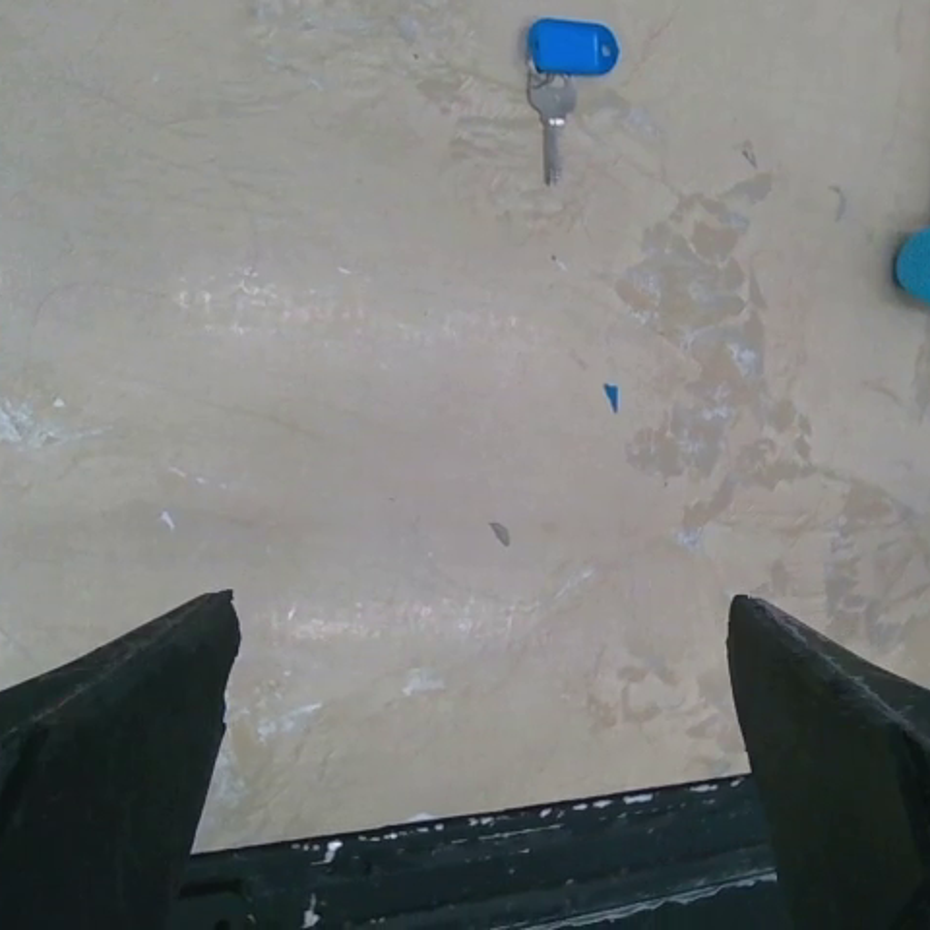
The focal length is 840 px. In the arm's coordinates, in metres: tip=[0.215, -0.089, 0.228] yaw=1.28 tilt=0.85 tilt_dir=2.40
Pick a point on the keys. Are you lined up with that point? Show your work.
Keys: at (551, 121)
Going straight down, the gripper lands at: (267, 480)
Offset right in the image ≈ 0.130 m
Offset up in the image ≈ 0.162 m
Image right, in the arm's axes = (cos(yaw), sin(yaw)) = (cos(1.28), sin(1.28)) = (0.287, 0.958)
Image up, in the arm's axes = (-sin(yaw), cos(yaw)) = (-0.958, 0.287)
Move = offset right × image right + offset up × image up = 0.130 × (0.287, 0.958) + 0.162 × (-0.958, 0.287) = (-0.118, 0.171) m
Target = tip + move = (0.215, -0.089) + (-0.118, 0.171) = (0.097, 0.082) m
Length of the move = √((-0.118)² + 0.171²) = 0.208 m
Lined up (within 0.02 m)? 0.208 ≥ 0.02, so no
